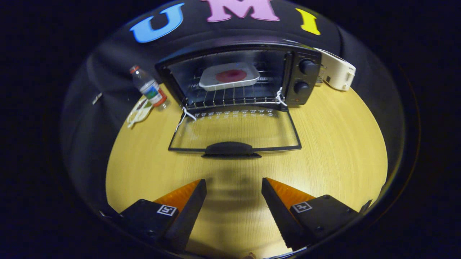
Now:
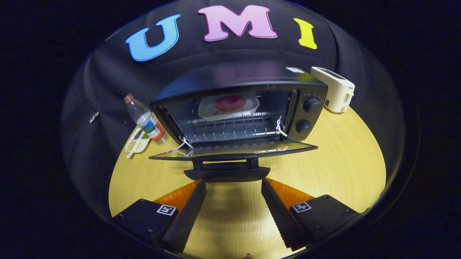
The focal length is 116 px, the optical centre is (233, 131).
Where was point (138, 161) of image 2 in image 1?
[139, 130]
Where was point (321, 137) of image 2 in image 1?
[321, 109]
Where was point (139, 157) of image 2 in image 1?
[139, 126]
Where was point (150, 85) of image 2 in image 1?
[153, 62]
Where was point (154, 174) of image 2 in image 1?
[153, 140]
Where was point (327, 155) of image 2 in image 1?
[327, 126]
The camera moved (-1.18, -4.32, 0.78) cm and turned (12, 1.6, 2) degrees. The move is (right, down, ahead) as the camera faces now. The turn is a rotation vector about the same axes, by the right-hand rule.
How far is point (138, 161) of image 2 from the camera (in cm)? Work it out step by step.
In image 1: (139, 130)
Lens distortion: too large to triangulate
Depth ~ 24.9 cm
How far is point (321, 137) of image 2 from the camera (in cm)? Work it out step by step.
In image 1: (321, 109)
Lens distortion: too large to triangulate
Depth ~ 25.5 cm
